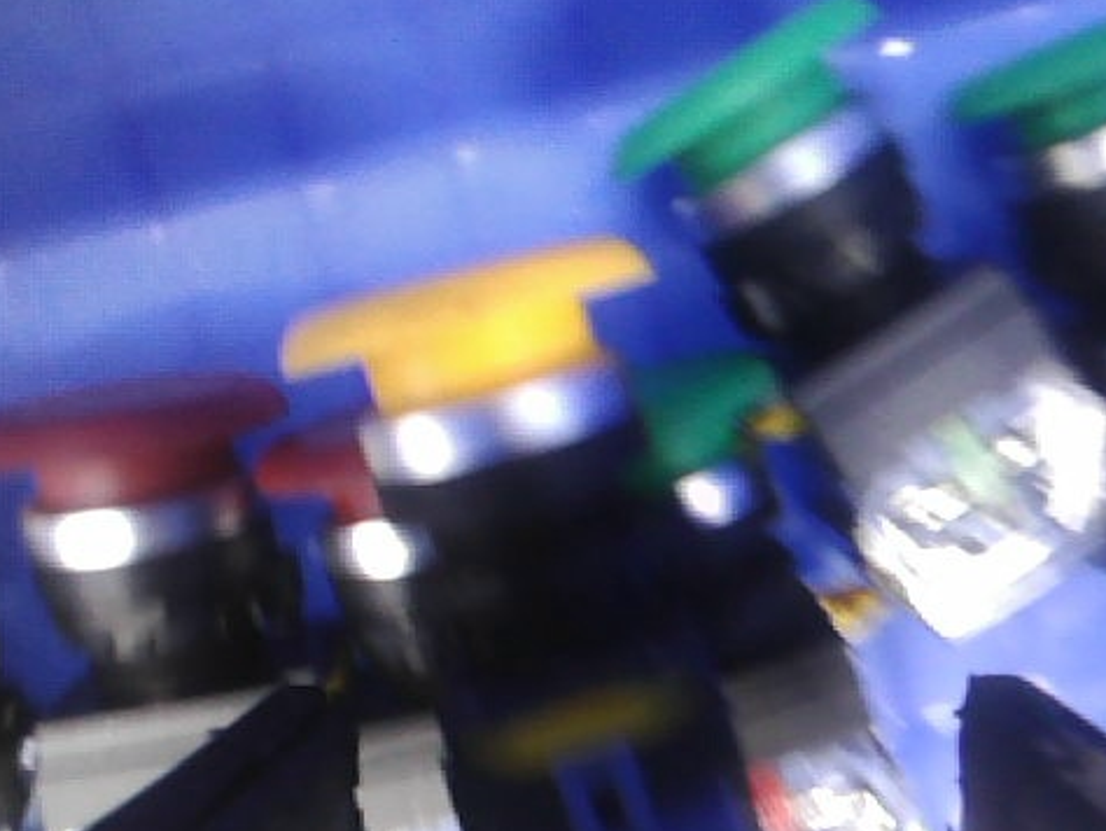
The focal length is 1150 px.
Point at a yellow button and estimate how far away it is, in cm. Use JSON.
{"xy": [470, 334], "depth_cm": 11.3}
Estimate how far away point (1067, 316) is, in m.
0.164
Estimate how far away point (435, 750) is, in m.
0.143
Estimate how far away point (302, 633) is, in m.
0.156
